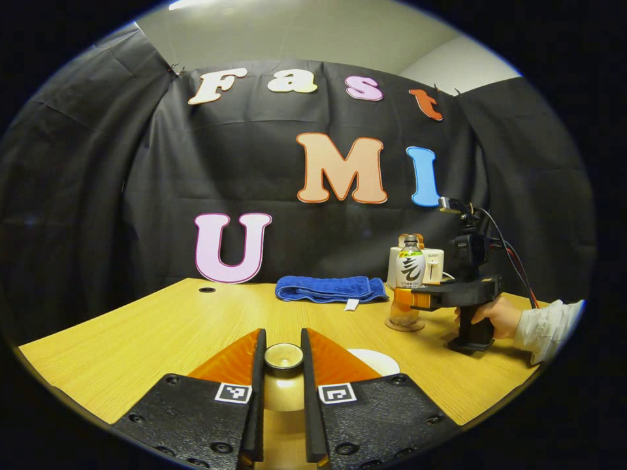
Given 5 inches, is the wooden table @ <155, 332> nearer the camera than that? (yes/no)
No
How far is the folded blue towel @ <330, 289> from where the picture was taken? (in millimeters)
~600 millimeters
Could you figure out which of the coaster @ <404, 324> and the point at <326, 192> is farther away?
The point at <326, 192>
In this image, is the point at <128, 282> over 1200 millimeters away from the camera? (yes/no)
No
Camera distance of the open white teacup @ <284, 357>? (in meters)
~0.113 meters
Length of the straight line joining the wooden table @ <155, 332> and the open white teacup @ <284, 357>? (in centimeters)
~30.3 centimeters
